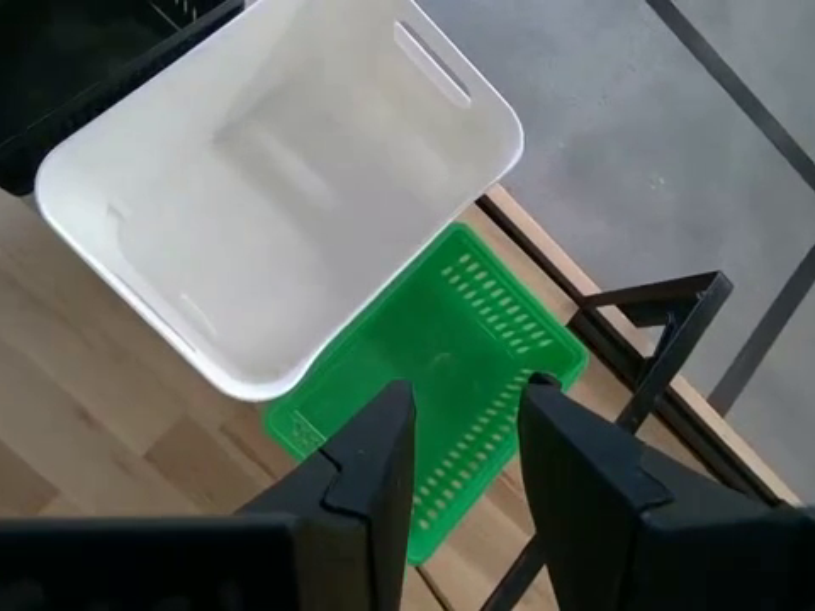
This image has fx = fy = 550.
remaining TCP advance to the green basket at (x=459, y=357): 230 millimeters.
